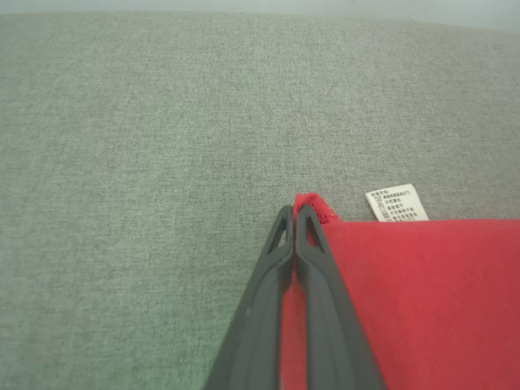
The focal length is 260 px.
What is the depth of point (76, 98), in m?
0.133
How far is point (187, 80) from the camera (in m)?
0.144
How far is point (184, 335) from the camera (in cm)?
9.6
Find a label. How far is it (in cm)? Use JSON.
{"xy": [396, 203], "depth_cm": 12.4}
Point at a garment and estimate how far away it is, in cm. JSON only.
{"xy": [494, 298], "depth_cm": 10.7}
